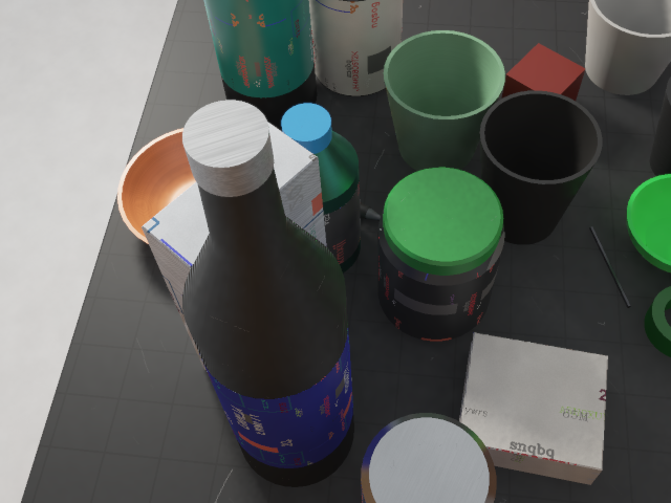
So how far away from us is the jar @ 438,253 in this picture, in centimetres? A rough figure will do. Answer: 49 centimeters
Depth reading at pixel 429,398, in centimetres? A rough figure will do. Answer: 55 centimeters
Depth reading at the cup @ 441,89, in centimetres? A rough figure will do. Answer: 65 centimeters
How much further from the lens than pixel 569,376 is pixel 21,199, in centimetres? A rough figure will do. Answer: 113 centimeters
Pixel 454,218 nearer to the lens than pixel 305,14? Answer: yes
